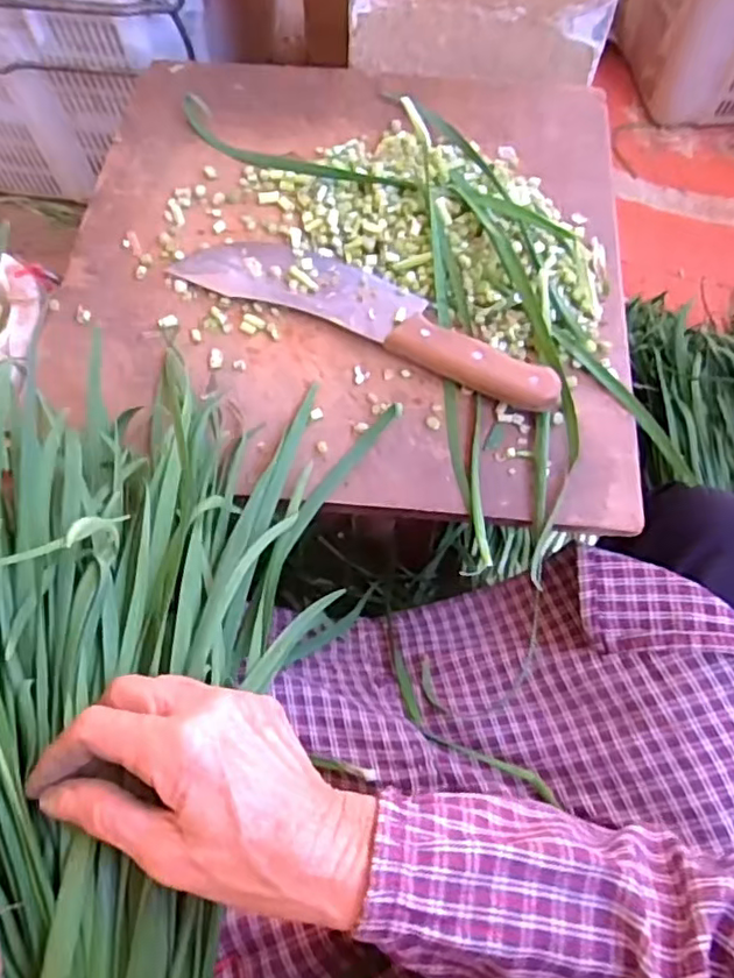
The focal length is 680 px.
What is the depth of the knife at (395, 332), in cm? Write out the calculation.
Edge pixels: (199, 250), (561, 389)
Physical size parallel to the image plane ≈ 27.8 cm
Size in the image = √((561 − 199)² + (389 − 250)²) = 388 px
Depth = focal length × physical size / size in the image = 680 × 27.8 / 388 = 48.7 cm
